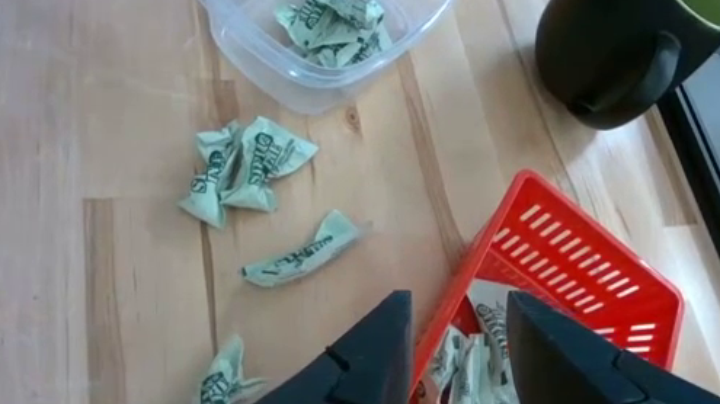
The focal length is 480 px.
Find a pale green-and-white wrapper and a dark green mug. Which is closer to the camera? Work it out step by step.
Pale green-and-white wrapper: pixel (274, 272), depth ≈ 20.7 cm
Dark green mug: pixel (633, 29), depth ≈ 27.2 cm
Comparison: 20.7 < 27.2
Answer: pale green-and-white wrapper
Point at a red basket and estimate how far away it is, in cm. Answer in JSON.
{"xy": [546, 252], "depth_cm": 26.0}
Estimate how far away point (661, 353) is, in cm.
23.0
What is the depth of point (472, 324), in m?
0.247
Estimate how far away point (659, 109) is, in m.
0.400
